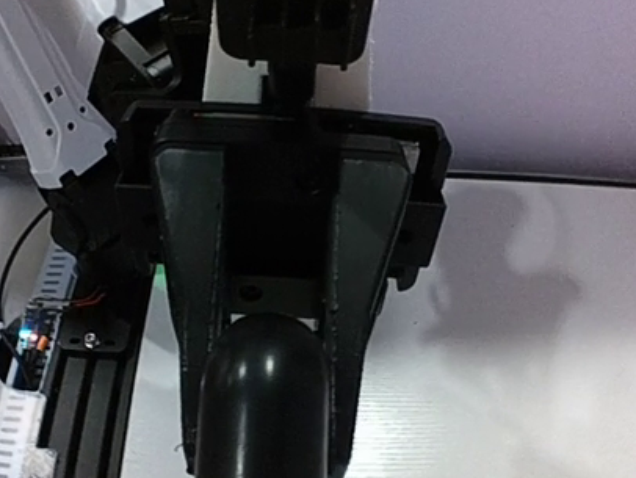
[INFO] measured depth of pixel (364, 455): 417mm
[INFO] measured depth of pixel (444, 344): 493mm
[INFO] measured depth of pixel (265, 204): 156mm
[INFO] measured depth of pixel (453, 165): 718mm
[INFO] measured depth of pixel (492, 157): 711mm
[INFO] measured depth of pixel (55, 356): 458mm
